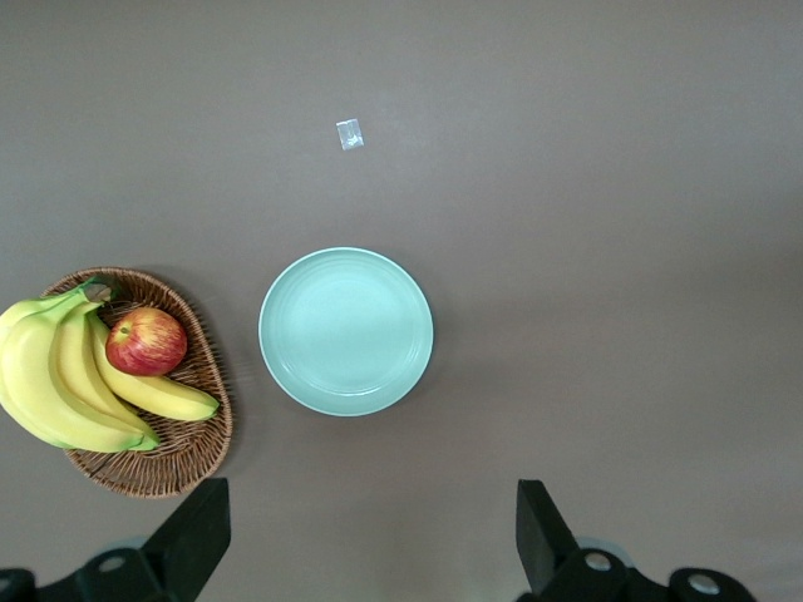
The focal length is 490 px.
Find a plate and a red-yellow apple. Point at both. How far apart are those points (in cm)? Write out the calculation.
Plate: pixel (346, 332), depth: about 57.5 cm
Red-yellow apple: pixel (146, 344), depth: about 50.2 cm
Offset across the image: about 20.0 cm
Depth offset = 57.5 - 50.2 = 7.3 cm
Total distance = sqrt(offset across the image^2 + depth offset^2) = sqrt(20.0^2 + 7.3^2) = 21.3 cm
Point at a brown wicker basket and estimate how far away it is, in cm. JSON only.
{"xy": [191, 452], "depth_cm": 58.9}
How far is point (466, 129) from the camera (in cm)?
54.0
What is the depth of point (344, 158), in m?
0.543
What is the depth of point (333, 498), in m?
0.617
